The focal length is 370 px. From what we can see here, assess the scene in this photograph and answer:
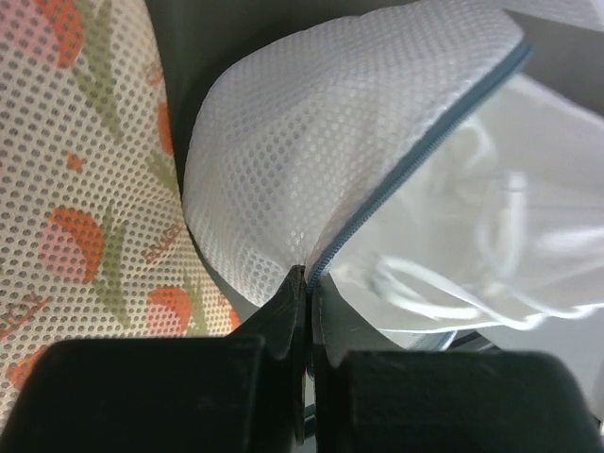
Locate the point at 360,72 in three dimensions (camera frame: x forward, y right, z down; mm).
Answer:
(134, 20, -57)

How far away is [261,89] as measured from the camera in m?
0.150

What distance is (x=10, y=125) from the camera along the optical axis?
4.22 inches

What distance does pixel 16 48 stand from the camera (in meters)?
0.104

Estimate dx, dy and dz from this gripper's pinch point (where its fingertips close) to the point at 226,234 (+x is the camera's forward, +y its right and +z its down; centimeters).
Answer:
(0.6, -3.4, -1.6)

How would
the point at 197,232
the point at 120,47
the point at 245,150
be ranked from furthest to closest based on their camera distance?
1. the point at 197,232
2. the point at 245,150
3. the point at 120,47

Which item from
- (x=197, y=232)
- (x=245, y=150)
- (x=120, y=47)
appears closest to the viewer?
(x=120, y=47)

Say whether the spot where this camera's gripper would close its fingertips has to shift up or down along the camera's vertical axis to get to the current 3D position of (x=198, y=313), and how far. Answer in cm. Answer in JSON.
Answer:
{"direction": "down", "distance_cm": 2.2}

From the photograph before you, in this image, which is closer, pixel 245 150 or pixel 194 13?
pixel 245 150

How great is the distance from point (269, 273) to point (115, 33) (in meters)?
0.098

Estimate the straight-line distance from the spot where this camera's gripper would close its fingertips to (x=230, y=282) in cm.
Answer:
4.2

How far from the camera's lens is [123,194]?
0.460ft

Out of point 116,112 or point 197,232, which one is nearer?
point 116,112

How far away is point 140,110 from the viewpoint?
129 mm

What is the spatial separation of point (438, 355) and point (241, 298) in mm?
170

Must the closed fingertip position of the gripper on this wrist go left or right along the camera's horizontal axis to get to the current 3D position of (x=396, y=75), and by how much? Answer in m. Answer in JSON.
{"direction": "right", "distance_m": 0.031}

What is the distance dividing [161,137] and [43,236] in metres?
0.052

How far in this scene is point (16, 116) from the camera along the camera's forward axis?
108 mm

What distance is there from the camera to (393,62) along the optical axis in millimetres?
133

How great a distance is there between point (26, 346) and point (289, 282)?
9.3 centimetres

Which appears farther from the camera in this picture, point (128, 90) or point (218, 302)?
point (218, 302)

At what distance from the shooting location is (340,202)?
0.423 ft

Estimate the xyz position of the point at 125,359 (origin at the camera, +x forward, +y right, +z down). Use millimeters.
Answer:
(33, -17, 12)

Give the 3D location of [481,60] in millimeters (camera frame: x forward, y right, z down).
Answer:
(122, 59, -56)

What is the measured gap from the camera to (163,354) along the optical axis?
0.034 meters

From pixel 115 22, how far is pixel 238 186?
67 mm
